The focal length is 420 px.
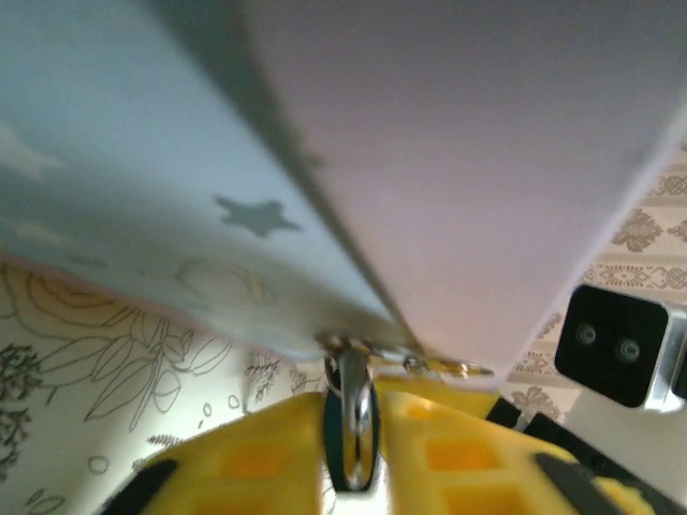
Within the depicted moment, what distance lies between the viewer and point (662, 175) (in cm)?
63.0

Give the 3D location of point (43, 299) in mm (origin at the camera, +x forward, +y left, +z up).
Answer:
(70, 51, -7)

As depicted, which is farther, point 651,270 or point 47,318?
point 651,270

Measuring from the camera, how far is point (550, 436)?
0.542 ft

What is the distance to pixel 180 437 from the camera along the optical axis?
4.12 inches

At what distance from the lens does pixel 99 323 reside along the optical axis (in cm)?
8.0

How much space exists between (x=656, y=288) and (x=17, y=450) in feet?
2.430

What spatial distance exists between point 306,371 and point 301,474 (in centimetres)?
12.2

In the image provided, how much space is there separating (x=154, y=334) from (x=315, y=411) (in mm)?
42

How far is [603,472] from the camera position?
145mm

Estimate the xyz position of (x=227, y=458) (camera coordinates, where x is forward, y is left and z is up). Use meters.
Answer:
(0.069, 0.020, -0.033)

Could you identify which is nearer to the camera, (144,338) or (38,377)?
(38,377)

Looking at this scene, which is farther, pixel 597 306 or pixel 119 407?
pixel 597 306

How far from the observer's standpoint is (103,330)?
0.081m

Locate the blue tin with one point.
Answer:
[161, 161]

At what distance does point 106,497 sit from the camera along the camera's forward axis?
0.084m

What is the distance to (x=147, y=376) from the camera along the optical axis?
93 mm
